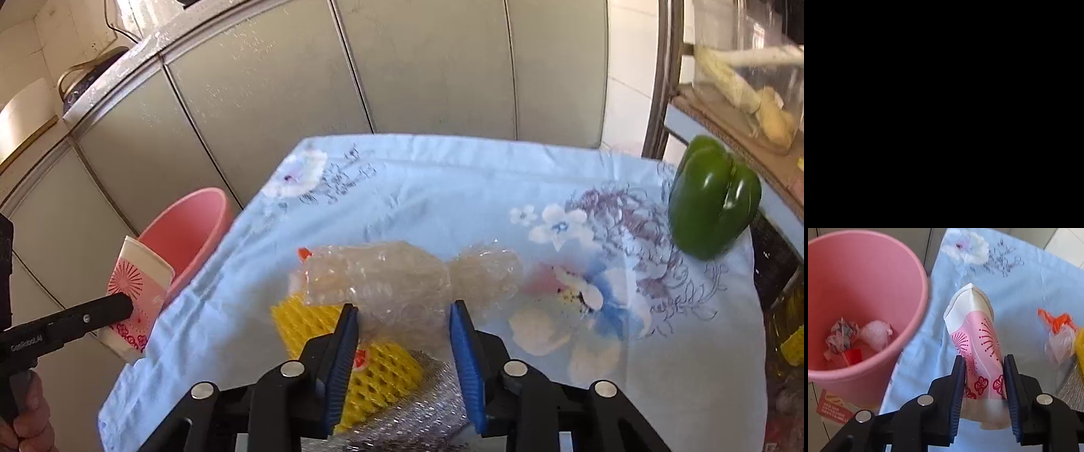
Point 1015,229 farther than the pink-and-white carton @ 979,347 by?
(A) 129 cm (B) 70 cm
B
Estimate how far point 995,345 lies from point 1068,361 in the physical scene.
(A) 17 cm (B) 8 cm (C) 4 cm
A
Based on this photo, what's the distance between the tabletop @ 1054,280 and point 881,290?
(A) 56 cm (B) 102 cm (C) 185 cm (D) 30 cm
D
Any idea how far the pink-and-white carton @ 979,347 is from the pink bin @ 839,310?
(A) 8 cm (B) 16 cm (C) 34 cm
C
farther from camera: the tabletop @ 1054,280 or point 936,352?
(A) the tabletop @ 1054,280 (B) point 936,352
A
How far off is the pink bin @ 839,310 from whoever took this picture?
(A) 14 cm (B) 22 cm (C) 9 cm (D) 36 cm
D
